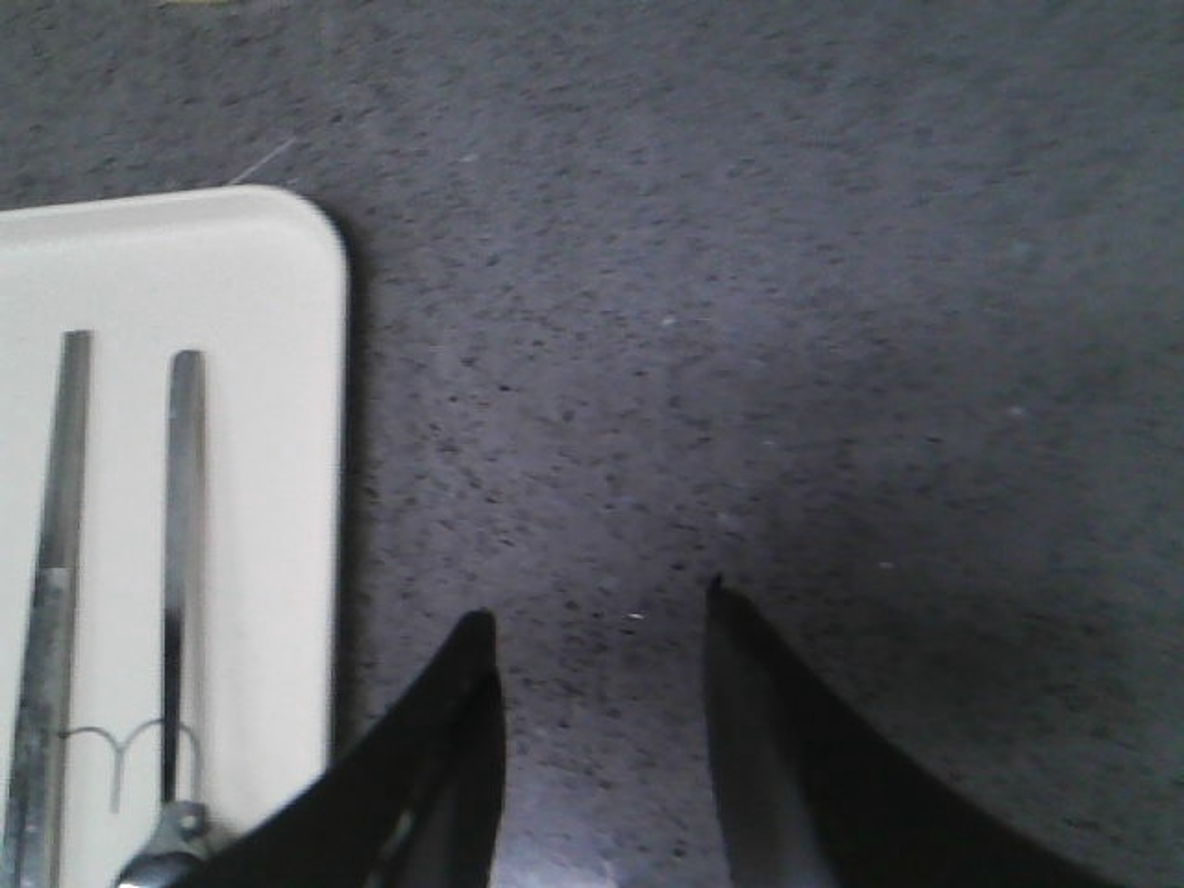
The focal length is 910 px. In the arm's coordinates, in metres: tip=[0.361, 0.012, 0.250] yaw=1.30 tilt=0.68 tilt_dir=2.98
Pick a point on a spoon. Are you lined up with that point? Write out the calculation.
Spoon: at (174, 850)
Where the gripper would land, going straight down: (654, 697)
Offset right in the image ≈ -0.129 m
Offset up in the image ≈ -0.035 m
Image right, in the arm's axes = (cos(yaw), sin(yaw)) = (cos(1.30), sin(1.30)) = (0.267, 0.964)
Image up, in the arm's axes = (-sin(yaw), cos(yaw)) = (-0.964, 0.267)
Move = offset right * image right + offset up * image up = -0.129 * (0.267, 0.964) + (-0.035) * (-0.964, 0.267) = (-0.001, -0.134) m
Target = tip + move = (0.361, 0.012) + (-0.001, -0.134) = (0.360, -0.122) m
Distance to move = sqrt((-0.001)^2 + (-0.134)^2) = 0.134 m
Lined up (within 0.02 m)? 0.134 >= 0.02, so no
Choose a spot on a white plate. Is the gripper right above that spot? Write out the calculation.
White plate: at (228, 272)
Where the gripper would land, going straight down: (654, 697)
Offset right in the image ≈ -0.129 m
Offset up in the image ≈ 0.132 m
Image right, in the arm's axes = (cos(yaw), sin(yaw)) = (cos(1.30), sin(1.30)) = (0.267, 0.964)
Image up, in the arm's axes = (-sin(yaw), cos(yaw)) = (-0.964, 0.267)
Move = offset right * image right + offset up * image up = -0.129 * (0.267, 0.964) + 0.132 * (-0.964, 0.267) = (-0.162, -0.089) m
Target = tip + move = (0.361, 0.012) + (-0.162, -0.089) = (0.199, -0.077) m
Distance to move = sqrt((-0.162)^2 + (-0.089)^2) = 0.185 m
Lined up (within 0.02 m)? 0.185 >= 0.02, so no
